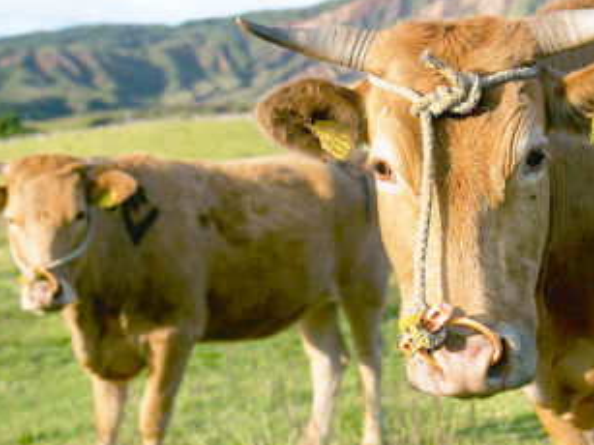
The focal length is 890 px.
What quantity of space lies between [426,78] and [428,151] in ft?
0.91

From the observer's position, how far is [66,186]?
25.6 feet

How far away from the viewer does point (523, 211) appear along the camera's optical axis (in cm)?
270

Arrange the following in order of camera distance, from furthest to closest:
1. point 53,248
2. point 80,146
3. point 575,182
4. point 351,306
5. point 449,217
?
point 80,146 → point 351,306 → point 53,248 → point 575,182 → point 449,217

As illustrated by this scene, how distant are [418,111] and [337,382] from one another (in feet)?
24.0

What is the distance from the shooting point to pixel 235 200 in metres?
8.97

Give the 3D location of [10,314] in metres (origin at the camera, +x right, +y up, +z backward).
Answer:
(-5.61, -1.77, -18.94)

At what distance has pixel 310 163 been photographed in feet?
32.9

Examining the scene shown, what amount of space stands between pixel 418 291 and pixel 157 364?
5.62 metres

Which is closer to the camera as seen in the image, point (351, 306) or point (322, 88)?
point (322, 88)

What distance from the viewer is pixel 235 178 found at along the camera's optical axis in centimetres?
927

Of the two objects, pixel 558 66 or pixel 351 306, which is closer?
pixel 558 66

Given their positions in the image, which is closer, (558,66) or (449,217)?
(449,217)

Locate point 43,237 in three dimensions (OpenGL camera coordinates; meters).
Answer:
(-2.03, -0.10, -7.63)

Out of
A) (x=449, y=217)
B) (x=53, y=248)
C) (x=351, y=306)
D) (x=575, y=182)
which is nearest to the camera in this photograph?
(x=449, y=217)

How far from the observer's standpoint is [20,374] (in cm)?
1483

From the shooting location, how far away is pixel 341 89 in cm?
331

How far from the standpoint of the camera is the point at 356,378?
12304 mm

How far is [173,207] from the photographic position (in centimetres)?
846

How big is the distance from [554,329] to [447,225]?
3.37 feet

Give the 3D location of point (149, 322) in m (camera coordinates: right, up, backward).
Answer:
(-1.25, -0.85, -8.09)

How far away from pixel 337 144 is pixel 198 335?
522 centimetres

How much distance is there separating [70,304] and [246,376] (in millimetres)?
5451
